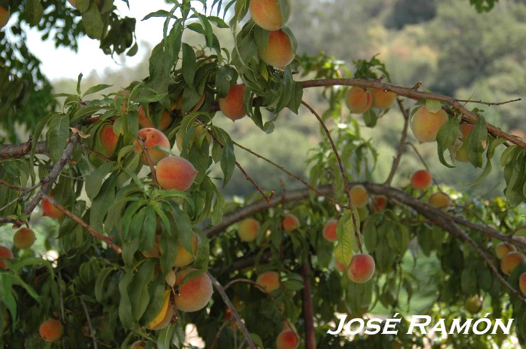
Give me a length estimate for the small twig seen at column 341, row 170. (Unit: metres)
about 0.3 metres
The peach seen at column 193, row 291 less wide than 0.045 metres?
no
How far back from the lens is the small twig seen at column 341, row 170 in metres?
about 1.9 metres
